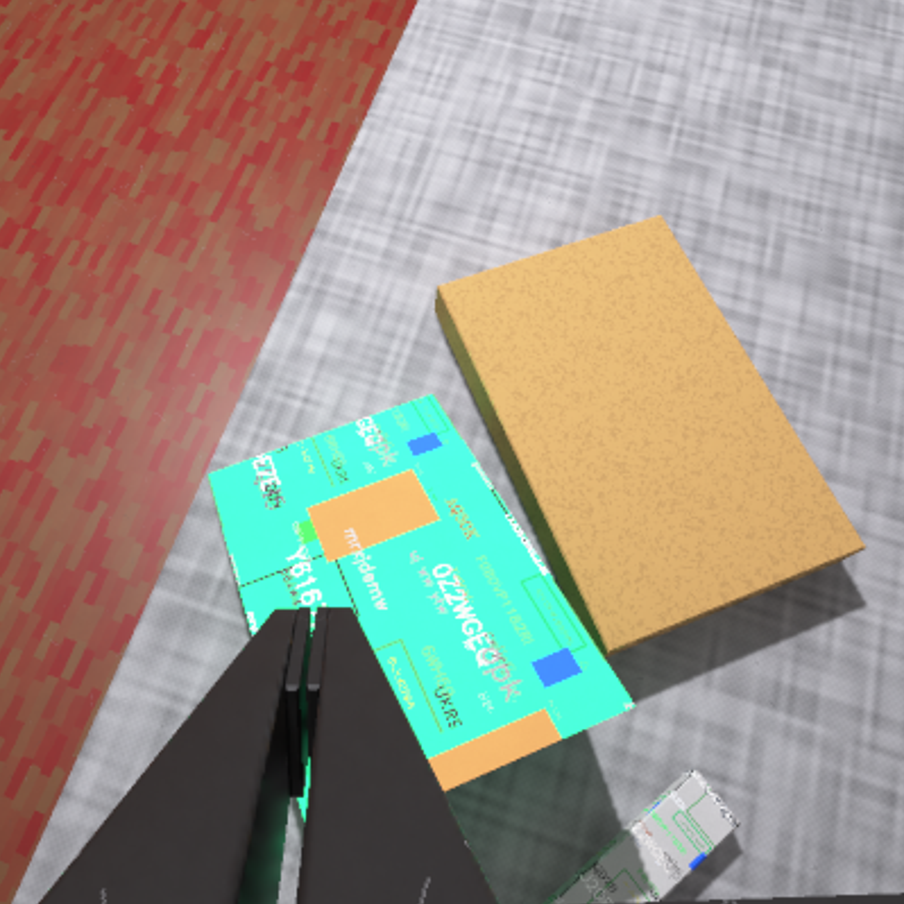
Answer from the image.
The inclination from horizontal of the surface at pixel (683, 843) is 0 deg.
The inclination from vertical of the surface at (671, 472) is 90 deg.
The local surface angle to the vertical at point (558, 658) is 64 deg.
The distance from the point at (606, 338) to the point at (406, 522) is 12 cm.
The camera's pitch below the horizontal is 68 deg.
